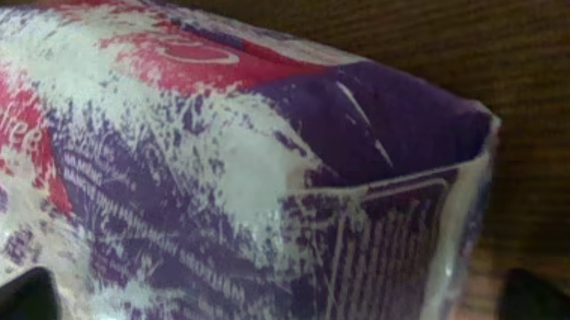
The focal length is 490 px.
delta to the purple pack at (233,176) (gripper frame): Left by 5 mm / up by 36 mm / back by 14 mm
